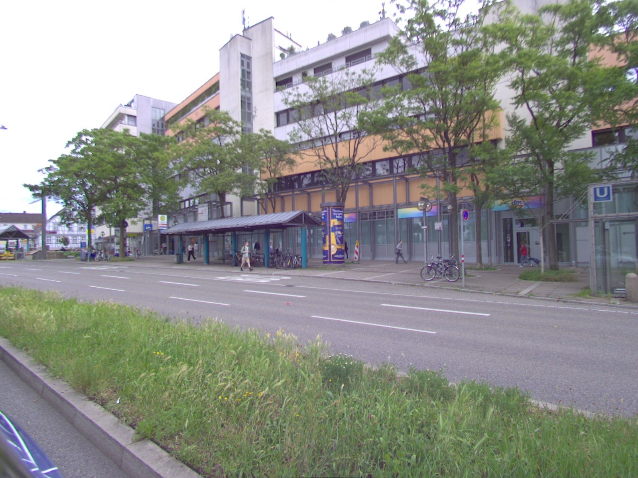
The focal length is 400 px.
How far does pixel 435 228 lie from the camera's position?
89.5 feet

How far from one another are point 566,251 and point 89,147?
132 ft

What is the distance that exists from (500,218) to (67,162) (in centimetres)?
4167

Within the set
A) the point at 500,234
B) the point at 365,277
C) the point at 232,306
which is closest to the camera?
the point at 232,306

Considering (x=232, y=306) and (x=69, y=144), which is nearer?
(x=232, y=306)

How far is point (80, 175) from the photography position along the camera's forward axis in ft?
128

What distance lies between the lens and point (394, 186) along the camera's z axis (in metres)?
29.5

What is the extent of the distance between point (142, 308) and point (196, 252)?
35.2 metres

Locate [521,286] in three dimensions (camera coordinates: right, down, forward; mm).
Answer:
(7834, 1796, 15119)

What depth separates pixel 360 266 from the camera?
27877mm

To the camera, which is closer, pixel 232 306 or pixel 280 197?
pixel 232 306

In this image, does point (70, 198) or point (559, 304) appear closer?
point (559, 304)

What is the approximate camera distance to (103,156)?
40747 mm

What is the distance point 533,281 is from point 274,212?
69.5ft

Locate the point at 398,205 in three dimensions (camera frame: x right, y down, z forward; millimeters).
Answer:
(6423, -2631, 31979)

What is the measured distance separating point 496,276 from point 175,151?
26953 mm

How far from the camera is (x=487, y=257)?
2790 centimetres

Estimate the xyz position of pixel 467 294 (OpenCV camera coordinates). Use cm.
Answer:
(522, 192, 1381)

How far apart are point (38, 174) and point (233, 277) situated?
93.4ft

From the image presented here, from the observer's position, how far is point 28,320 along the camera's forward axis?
6.17m

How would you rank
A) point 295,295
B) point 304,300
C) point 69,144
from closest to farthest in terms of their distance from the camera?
point 304,300, point 295,295, point 69,144

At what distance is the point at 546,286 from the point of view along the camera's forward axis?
1486 centimetres

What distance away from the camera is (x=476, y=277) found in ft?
63.5
